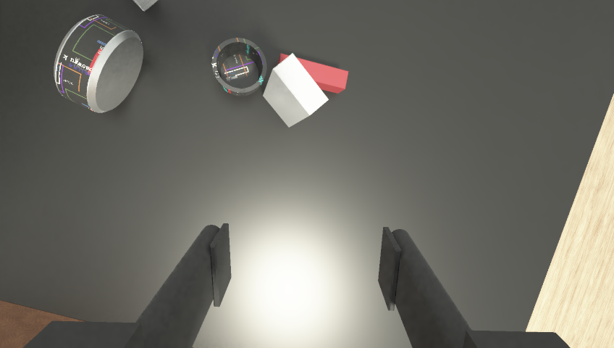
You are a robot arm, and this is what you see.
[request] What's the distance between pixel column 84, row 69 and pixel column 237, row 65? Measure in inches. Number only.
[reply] 5.8
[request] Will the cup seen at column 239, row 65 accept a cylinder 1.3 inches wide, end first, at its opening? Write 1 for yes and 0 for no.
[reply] 1
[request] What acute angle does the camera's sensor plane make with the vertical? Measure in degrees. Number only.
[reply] 78
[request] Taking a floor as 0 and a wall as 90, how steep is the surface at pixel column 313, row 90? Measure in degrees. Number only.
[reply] 0
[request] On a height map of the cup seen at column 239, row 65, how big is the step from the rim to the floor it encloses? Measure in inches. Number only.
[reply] 1.3
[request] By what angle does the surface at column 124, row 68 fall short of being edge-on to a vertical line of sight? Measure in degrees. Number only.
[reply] 0
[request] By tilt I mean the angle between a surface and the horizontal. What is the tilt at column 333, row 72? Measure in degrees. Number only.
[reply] 0
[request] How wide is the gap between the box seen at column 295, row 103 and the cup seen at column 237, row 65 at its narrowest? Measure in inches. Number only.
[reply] 0.3
